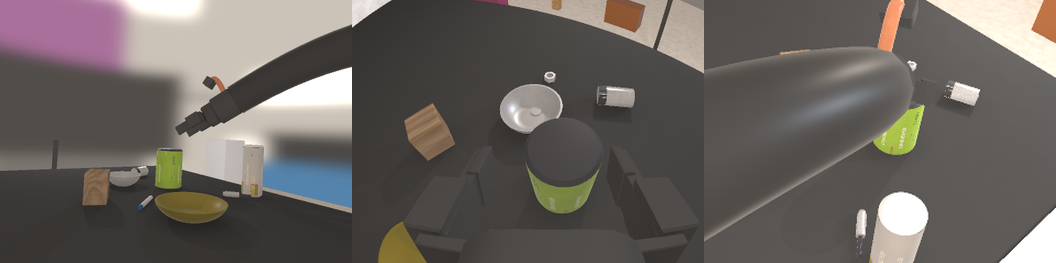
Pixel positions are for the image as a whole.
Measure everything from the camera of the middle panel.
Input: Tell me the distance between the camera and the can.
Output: 18.9 centimeters
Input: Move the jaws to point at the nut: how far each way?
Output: left: 0.3 centimeters, up: 0.8 centimeters
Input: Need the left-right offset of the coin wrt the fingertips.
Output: left: 2.7 centimeters
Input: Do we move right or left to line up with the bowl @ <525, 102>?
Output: left
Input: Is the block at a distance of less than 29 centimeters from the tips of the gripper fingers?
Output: yep
